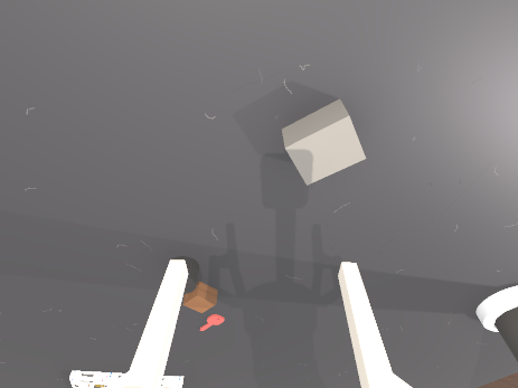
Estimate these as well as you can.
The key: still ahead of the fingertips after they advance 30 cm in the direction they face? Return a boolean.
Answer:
False
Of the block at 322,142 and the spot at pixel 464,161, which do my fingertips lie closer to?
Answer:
The block at 322,142
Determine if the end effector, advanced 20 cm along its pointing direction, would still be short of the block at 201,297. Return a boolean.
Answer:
False
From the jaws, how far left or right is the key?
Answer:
Left: 7.3 cm
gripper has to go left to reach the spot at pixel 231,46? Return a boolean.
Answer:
True
